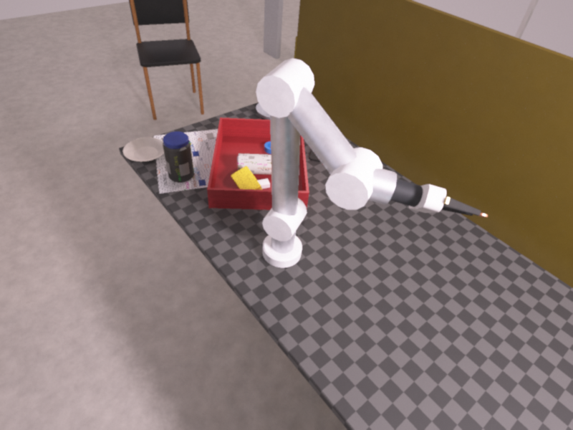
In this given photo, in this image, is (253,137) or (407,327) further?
(253,137)

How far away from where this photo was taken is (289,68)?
0.717 m

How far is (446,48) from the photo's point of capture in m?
1.138

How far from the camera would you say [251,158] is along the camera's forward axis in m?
1.268

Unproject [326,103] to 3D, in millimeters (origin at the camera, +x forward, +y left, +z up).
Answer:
(1635, -168, 470)

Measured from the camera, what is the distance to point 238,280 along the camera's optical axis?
100.3cm

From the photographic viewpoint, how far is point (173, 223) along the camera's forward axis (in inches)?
91.08

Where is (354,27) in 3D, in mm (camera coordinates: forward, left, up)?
(1362, -240, 658)

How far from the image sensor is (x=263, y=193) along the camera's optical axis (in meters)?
1.150

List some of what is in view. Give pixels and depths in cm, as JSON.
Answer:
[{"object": "jar", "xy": [178, 156], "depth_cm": 118.1}, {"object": "can", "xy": [255, 163], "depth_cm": 126.5}, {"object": "sponge", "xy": [246, 179], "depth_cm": 120.5}, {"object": "plate", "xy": [144, 149], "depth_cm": 136.7}]

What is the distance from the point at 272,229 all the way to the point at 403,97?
715mm

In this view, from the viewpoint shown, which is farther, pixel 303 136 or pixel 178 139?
pixel 178 139

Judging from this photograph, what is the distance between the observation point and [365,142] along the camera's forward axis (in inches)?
60.95

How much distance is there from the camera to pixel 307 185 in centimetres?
117.4

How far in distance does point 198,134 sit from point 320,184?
51.5 cm

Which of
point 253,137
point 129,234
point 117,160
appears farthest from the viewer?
point 117,160

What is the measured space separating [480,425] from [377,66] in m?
1.104

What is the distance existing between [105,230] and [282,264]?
159.7 cm
